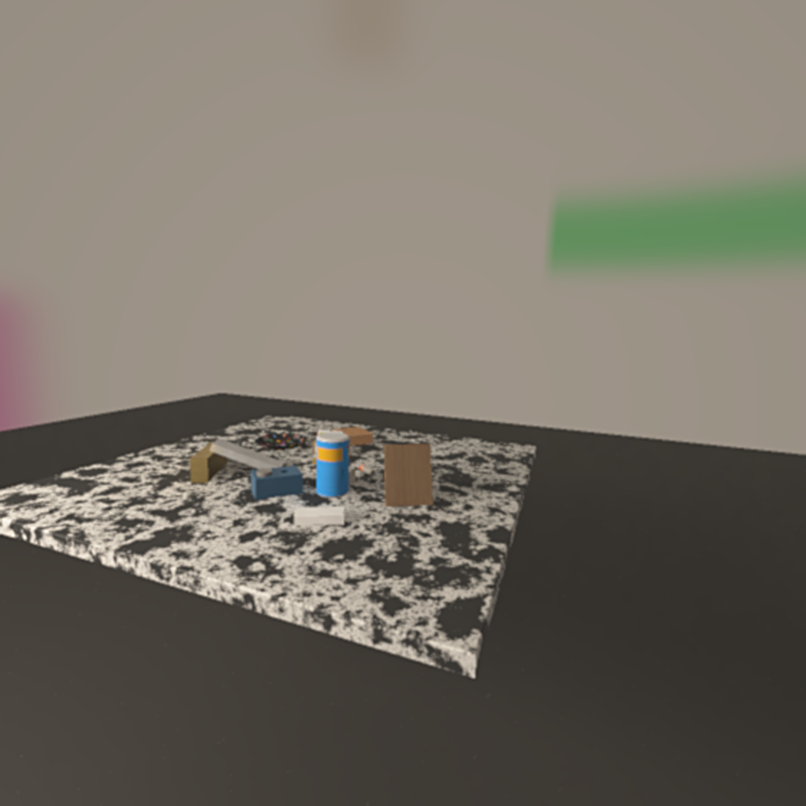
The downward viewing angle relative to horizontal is 10 deg.
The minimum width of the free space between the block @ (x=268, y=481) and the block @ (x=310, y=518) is 11 cm.
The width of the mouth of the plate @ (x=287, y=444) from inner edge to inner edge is 14 cm.
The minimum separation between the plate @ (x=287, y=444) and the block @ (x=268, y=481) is 25 cm.
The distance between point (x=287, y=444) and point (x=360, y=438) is 21 cm.
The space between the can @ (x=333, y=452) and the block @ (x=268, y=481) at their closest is 3 cm.
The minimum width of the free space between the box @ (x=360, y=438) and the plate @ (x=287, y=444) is 9 cm.
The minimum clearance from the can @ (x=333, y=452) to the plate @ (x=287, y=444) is 29 cm.
